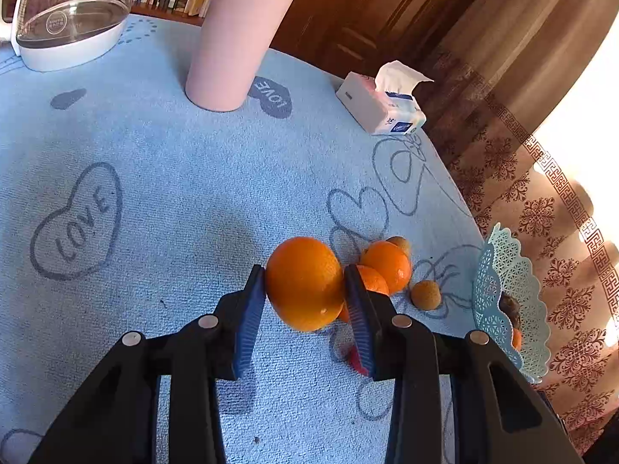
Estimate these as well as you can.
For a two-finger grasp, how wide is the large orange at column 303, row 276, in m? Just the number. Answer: 0.034
